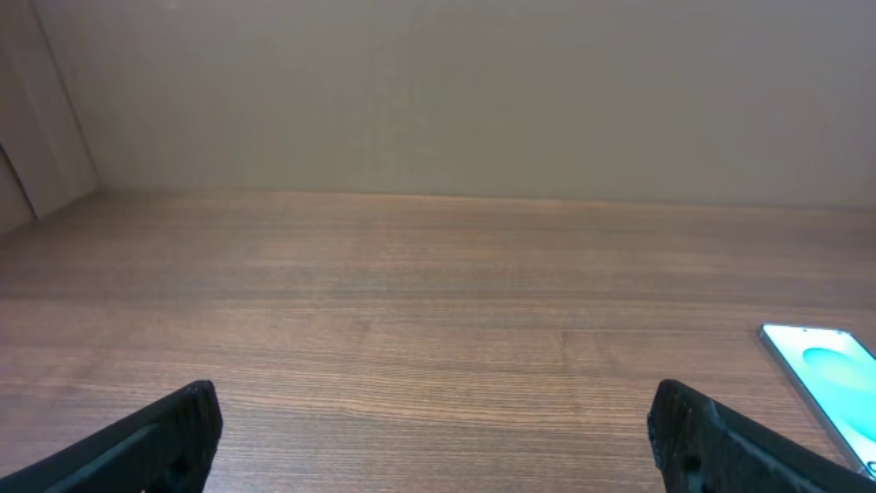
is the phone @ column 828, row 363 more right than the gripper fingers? yes
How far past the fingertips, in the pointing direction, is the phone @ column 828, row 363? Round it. 19 centimetres
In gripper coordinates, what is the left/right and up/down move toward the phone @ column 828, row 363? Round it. right 30 centimetres; down 16 centimetres
